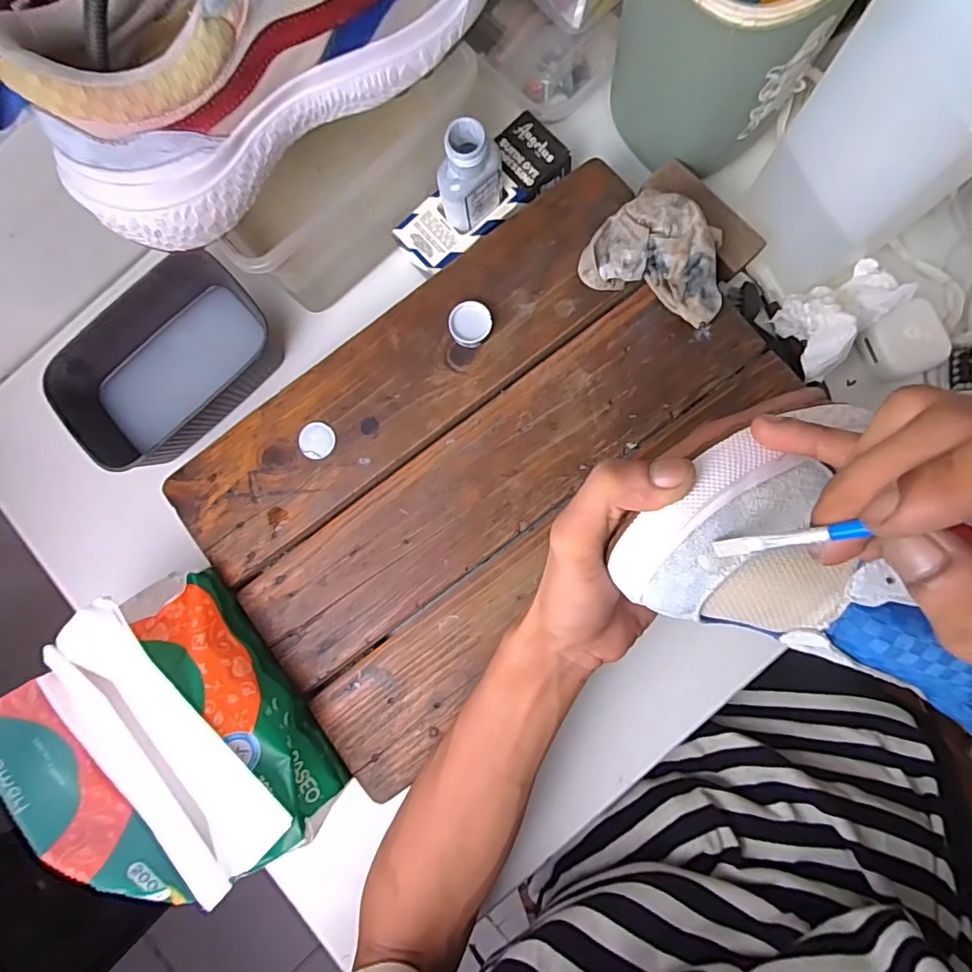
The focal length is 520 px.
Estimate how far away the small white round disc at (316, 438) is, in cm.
38.0
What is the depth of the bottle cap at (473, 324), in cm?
37.3
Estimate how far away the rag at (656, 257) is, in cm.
35.4
